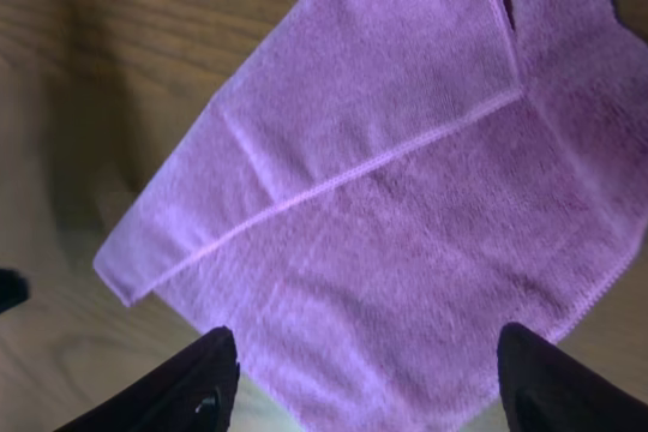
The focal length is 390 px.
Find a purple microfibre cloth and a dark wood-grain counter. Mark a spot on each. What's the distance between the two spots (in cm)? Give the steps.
Purple microfibre cloth: at (400, 204), depth ≈ 20.6 cm
Dark wood-grain counter: at (28, 72), depth ≈ 29.4 cm
Difference across the image ≈ 29.3 cm
Depth difference = 29.4 − 20.6 = 8.8 cm
Total distance = √(difference across the image² + depth difference²) = √(29.3² + 8.8²) = 30.6 cm
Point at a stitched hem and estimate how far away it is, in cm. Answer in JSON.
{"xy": [378, 161], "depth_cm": 20.6}
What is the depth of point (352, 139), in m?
0.212
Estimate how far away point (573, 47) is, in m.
0.171
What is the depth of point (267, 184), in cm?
22.8
